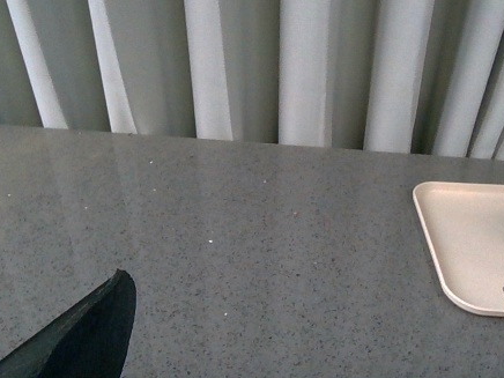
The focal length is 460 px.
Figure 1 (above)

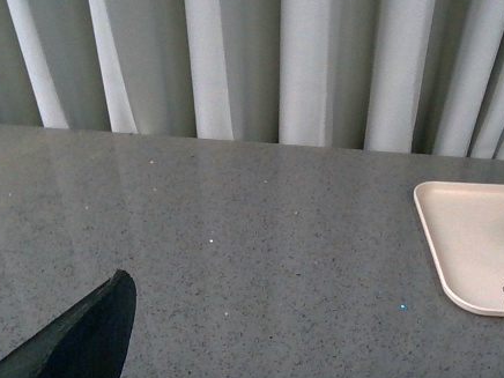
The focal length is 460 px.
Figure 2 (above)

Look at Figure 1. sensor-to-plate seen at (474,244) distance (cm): 49.0
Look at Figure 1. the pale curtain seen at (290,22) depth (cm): 60.3
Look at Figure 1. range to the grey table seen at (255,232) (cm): 51.3
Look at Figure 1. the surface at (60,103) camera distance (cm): 72.3
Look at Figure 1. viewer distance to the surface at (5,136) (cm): 73.8
